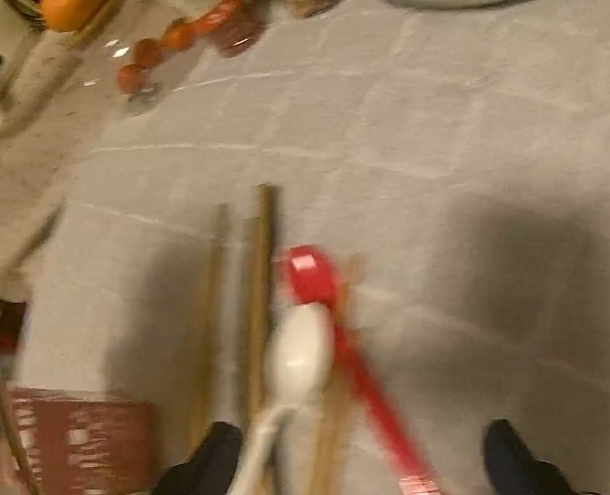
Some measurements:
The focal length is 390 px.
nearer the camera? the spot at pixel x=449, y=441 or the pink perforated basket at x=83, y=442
the spot at pixel x=449, y=441

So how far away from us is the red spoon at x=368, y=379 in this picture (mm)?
around 182 mm

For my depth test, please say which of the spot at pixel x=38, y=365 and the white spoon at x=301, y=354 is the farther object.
the spot at pixel x=38, y=365

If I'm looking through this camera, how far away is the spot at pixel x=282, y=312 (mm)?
around 224 mm

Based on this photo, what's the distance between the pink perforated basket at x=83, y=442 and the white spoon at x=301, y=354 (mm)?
around 158 mm

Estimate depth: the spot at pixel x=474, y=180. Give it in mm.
around 192 mm

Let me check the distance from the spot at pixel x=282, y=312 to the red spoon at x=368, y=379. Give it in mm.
around 66 mm

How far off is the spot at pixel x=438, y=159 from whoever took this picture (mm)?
around 207 mm

